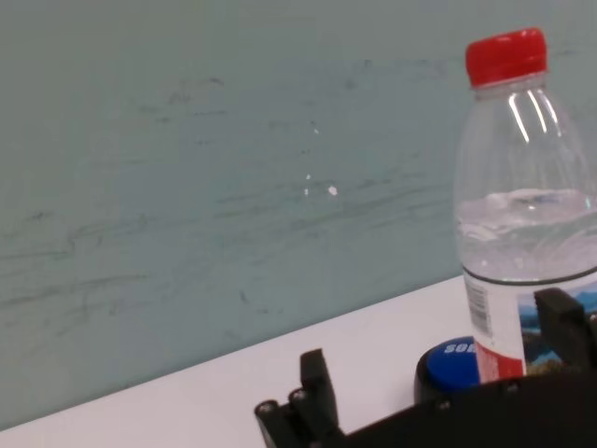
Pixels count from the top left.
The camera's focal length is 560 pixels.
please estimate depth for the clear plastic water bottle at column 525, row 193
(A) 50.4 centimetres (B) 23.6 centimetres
B
